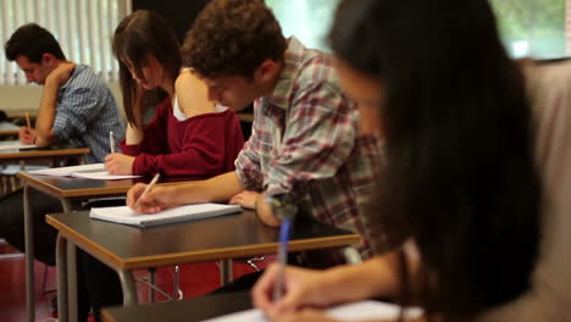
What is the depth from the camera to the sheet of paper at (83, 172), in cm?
530.3
